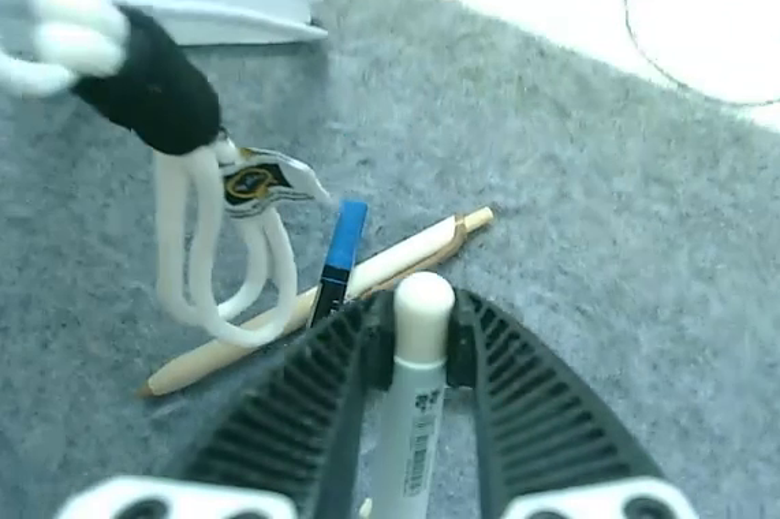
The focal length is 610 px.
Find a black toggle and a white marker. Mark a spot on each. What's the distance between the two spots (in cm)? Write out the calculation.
Black toggle: at (152, 89), depth ≈ 13.6 cm
White marker: at (407, 424), depth ≈ 12.7 cm
Offset across the image ≈ 9.0 cm
Depth offset = 13.6 - 12.7 = 0.9 cm
Straight-line distance = √(offset across the image² + depth offset²) = √(9.0² + 0.9²) = 9.0 cm
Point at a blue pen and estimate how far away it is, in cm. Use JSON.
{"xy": [343, 253], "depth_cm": 22.2}
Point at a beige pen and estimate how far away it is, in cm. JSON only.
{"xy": [398, 260], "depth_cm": 22.9}
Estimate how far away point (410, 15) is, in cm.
27.1
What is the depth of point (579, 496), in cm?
7.4
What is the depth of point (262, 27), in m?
0.26
